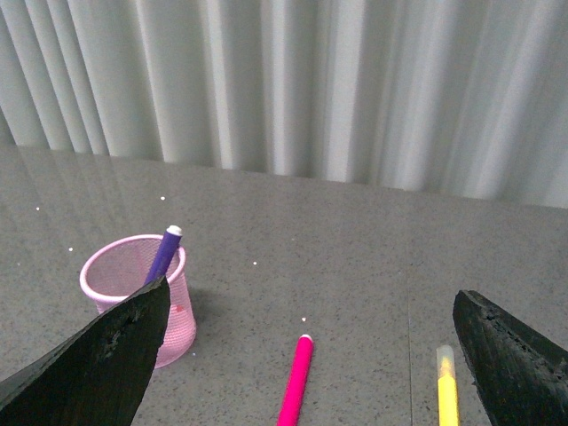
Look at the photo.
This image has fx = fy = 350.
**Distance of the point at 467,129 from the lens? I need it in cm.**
Approximately 59.9 cm.

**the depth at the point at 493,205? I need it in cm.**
About 60.7 cm.

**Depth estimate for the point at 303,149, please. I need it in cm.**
That's 69.1 cm.

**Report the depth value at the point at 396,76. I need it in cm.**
It's 59.0 cm away.

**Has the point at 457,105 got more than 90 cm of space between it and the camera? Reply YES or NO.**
NO.

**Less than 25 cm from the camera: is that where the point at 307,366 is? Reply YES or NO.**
NO.

